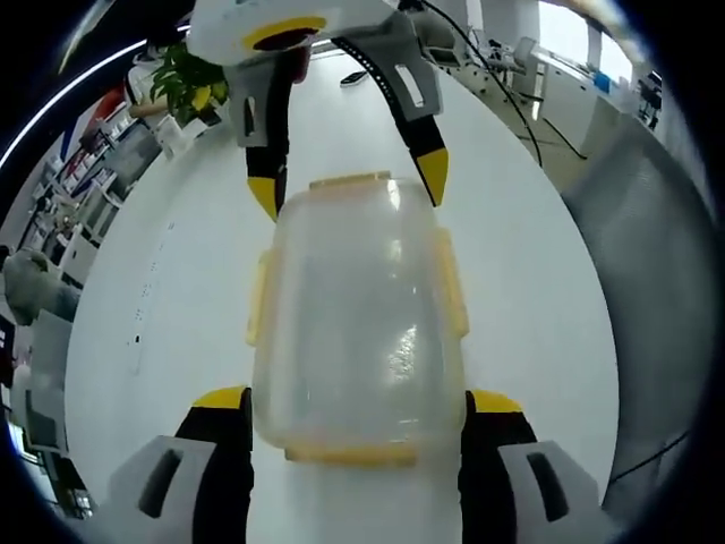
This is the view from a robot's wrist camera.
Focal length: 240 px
Q1. From this vantage point, how far off is the point at (465, 201)? In centimeters, please.
A1. 23 centimetres

Q2. depth of the point at (459, 264)
In centimeters, please.
A2. 20 centimetres

Q3. I need to know which is nearer the camera, the point at (214, 221) or the point at (339, 120).
A3. The point at (214, 221)

Q4. is the point at (470, 419) nearer to camera compared to the point at (170, 170)
A4. Yes

Q5. Is the point at (205, 184) out past 19 centimetres from the camera?
A5. Yes

